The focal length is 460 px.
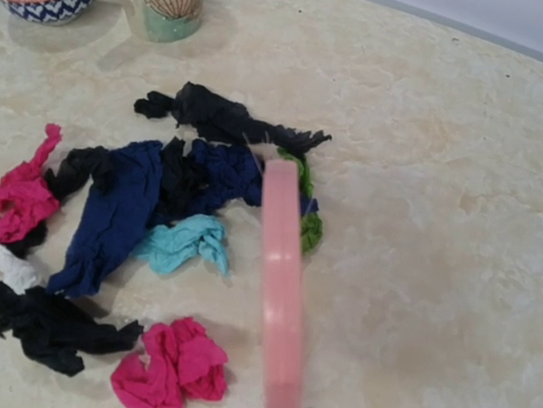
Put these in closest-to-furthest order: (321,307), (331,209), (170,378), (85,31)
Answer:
(170,378), (321,307), (331,209), (85,31)

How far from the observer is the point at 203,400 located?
0.280m

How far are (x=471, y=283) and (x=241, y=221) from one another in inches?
7.26

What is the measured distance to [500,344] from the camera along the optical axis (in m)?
0.318

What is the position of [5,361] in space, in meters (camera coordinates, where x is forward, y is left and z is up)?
(0.273, 0.176, -0.104)

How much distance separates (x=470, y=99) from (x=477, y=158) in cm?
7.4

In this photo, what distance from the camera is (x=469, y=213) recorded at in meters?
0.373

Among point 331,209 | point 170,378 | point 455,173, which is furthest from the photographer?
point 455,173

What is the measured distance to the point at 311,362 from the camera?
11.79 inches

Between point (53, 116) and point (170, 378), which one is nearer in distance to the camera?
point (170, 378)

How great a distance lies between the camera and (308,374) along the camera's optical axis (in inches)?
11.63

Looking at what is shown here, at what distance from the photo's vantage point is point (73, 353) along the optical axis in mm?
241

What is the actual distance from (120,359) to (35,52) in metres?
0.305

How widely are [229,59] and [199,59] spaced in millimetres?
28

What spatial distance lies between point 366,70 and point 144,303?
0.982ft

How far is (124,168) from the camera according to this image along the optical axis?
344 mm

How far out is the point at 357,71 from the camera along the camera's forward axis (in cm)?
43.9

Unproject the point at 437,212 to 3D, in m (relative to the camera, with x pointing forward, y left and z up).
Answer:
(0.369, -0.137, -0.007)

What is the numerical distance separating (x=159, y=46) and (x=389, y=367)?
1.134ft

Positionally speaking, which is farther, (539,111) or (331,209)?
(539,111)

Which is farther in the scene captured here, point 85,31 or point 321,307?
point 85,31

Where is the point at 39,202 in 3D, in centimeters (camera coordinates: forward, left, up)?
(30.7, 16.3, 0.1)

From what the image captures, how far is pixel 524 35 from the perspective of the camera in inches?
20.14
